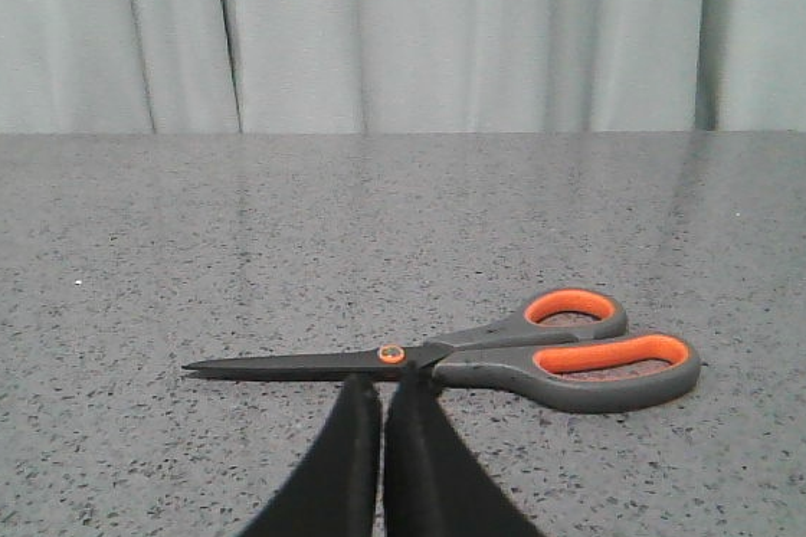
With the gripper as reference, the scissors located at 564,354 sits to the right.
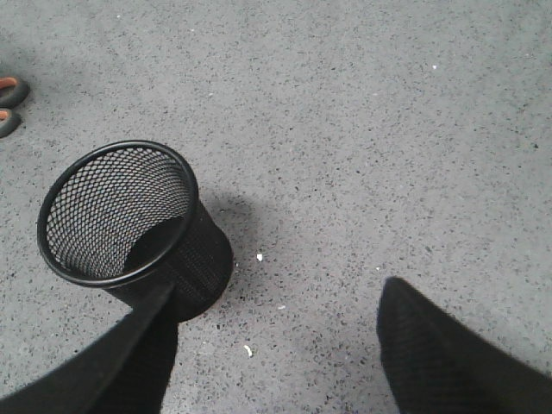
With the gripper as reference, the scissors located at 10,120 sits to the left.
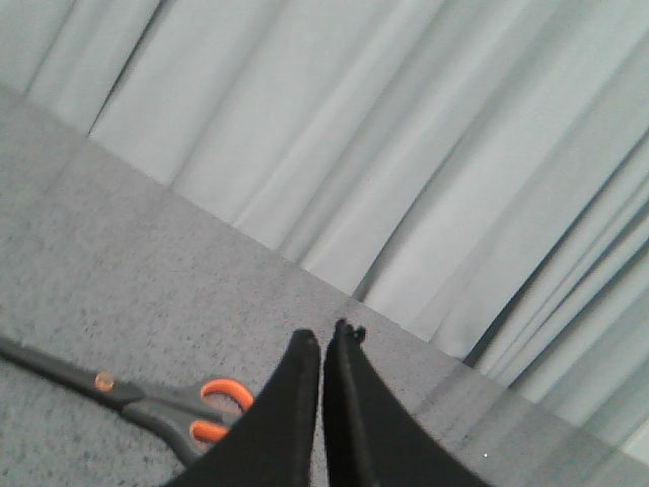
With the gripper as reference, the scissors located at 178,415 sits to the left.
